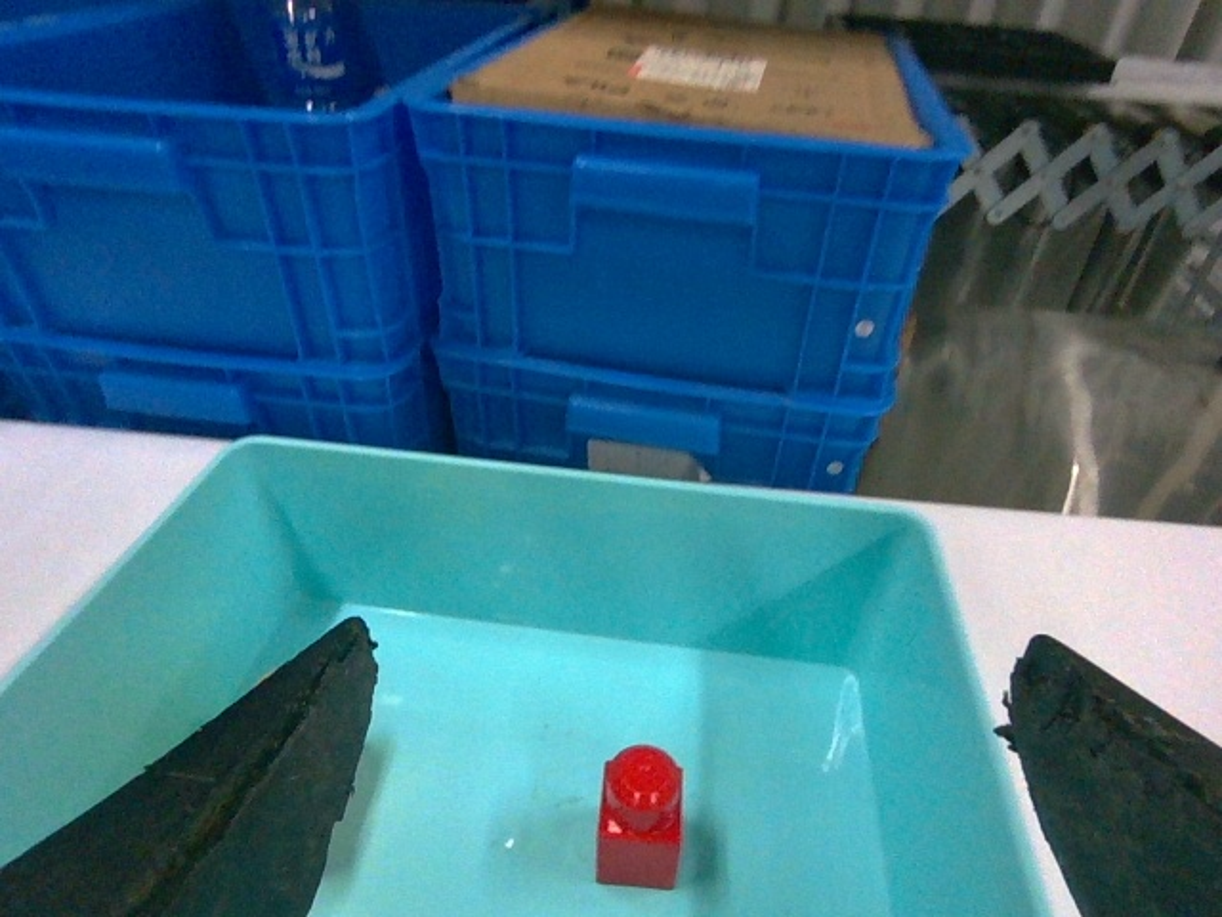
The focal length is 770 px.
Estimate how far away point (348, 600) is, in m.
0.40
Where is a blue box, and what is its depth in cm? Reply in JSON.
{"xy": [552, 526], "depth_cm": 35.8}
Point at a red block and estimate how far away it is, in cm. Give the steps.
Location: (642, 818)
Edge pixels: (599, 812), (683, 819)
Size in the image = √((683 − 599)² + (819 − 812)²) = 84 px
Physical size ≈ 3.1 cm
Depth = focal length × physical size / size in the image = 770 × 3.1 / 84 = 28.4 cm
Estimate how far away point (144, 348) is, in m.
0.51
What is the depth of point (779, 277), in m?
0.46
